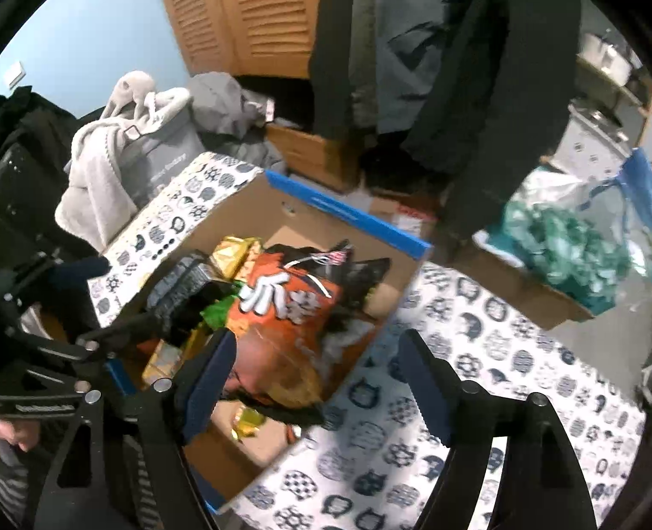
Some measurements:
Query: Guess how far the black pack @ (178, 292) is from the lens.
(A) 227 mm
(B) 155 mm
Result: A
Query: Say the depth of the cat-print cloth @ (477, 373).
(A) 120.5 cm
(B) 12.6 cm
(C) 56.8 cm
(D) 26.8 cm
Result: D
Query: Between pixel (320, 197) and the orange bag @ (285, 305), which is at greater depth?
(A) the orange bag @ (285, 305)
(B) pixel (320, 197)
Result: B
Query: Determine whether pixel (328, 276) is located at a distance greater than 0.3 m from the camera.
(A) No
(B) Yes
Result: A
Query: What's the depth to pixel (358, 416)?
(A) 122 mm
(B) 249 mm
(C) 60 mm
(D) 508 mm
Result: B
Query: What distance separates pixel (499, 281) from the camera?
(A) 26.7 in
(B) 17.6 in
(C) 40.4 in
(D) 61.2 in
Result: B
